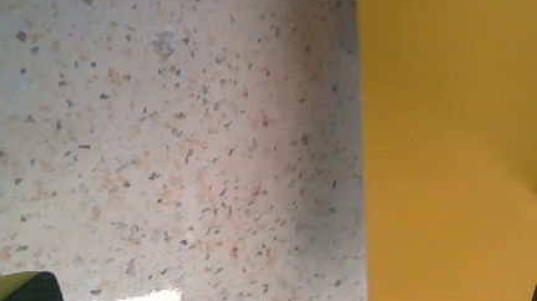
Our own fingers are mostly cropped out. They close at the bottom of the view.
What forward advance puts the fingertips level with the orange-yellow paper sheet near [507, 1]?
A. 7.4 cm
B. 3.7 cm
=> A. 7.4 cm
